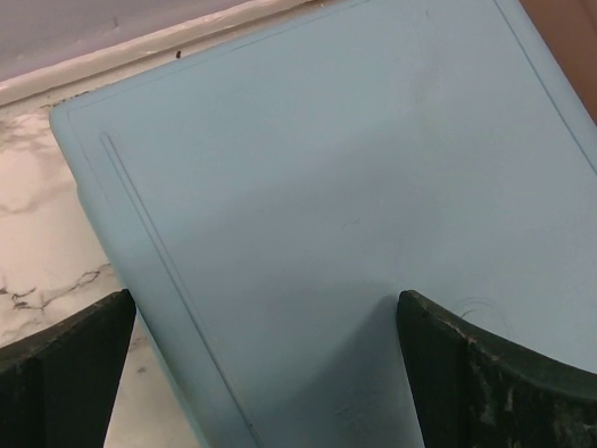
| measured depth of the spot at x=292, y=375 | 14 centimeters |
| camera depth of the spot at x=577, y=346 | 16 centimeters |
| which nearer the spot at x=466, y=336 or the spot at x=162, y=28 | the spot at x=466, y=336 |
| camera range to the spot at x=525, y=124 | 17 centimeters |
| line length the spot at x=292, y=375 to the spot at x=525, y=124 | 13 centimeters |
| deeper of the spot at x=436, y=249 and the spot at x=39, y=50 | the spot at x=39, y=50 |
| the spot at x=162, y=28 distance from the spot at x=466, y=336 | 23 centimeters |
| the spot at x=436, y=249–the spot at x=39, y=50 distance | 21 centimeters |
